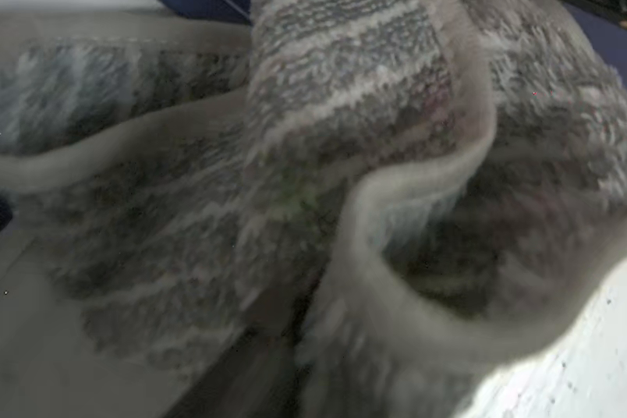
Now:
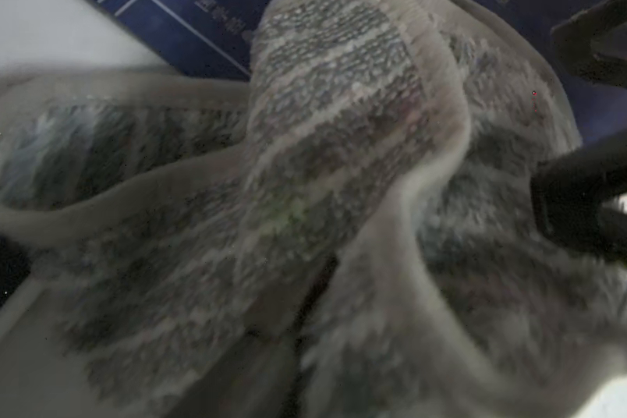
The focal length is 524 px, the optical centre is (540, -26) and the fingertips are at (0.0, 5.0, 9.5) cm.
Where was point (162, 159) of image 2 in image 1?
[157, 103]
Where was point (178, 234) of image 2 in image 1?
[176, 181]
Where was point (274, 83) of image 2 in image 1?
[286, 49]
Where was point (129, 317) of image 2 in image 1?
[126, 265]
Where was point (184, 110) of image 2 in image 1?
[179, 53]
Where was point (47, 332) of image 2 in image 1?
[38, 278]
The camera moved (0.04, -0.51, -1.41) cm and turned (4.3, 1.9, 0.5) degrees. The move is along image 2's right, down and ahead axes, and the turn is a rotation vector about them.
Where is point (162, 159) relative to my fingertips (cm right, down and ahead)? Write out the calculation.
Match in image 1: (157, 103)
Lens distortion: small
Corrected for the turn = (157, 103) rotated by (-4.3, -1.9, -0.5) degrees = (122, 153)
Parallax in x = 122 - 162 = -40 px
Pixels from centre = 122 - 540 = -418 px
Depth = (focal length * move right - pixels from centre * move ahead) / parallax = (524 * 0.04 - (-418) * (-1.41)) / (-40) = (20.96 - 589.38) / (-40) = -568.42 / (-40) = 14.2 cm
Right of the camera ~ -10.3 cm
Down from the camera ~ 4.7 cm
Offset = (right, down, depth) - fingertips = (-10.3, 4.7, 14.2) - (0.0, 5.0, 9.5) = (-10.3, -0.3, 4.7) cm
Is that point where the fingertips would close? no
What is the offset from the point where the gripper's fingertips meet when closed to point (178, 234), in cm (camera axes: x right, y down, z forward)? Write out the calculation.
Match in image 1: (176, 181)
Lens distortion: small
Corrected for the turn = (176, 181) rotated by (-4.3, -1.9, -0.5) degrees = (139, 237)
Parallax in x = 139 - 178 = -39 px
Pixels from centre = 139 - 540 = -401 px
Depth = (focal length * move right - pixels from centre * move ahead) / parallax = (524 * 0.04 - (-401) * (-1.41)) / (-39) = (20.96 - 565.41) / (-39) = -544.45 / (-39) = 14.0 cm
Right of the camera ~ -9.7 cm
Down from the camera ~ 6.5 cm
Offset = (right, down, depth) - fingertips = (-9.7, 6.5, 14.0) - (0.0, 5.0, 9.5) = (-9.7, 1.5, 4.5) cm
Is that point where the fingertips would close? no
